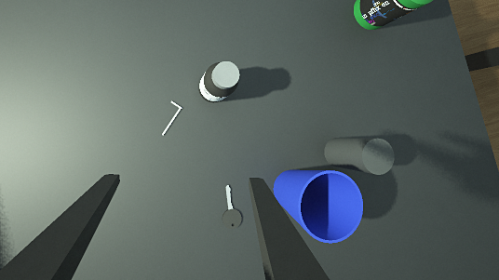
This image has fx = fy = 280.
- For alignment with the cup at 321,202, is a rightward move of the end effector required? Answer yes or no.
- Yes.
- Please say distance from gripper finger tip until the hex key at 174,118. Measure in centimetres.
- About 28.1 centimetres.
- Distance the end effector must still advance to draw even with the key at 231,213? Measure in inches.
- About 8.8 inches.
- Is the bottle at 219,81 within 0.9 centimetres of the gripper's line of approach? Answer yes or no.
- No.
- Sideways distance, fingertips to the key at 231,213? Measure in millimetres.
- 37 millimetres right.
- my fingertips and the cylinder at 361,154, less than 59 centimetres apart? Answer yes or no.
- Yes.
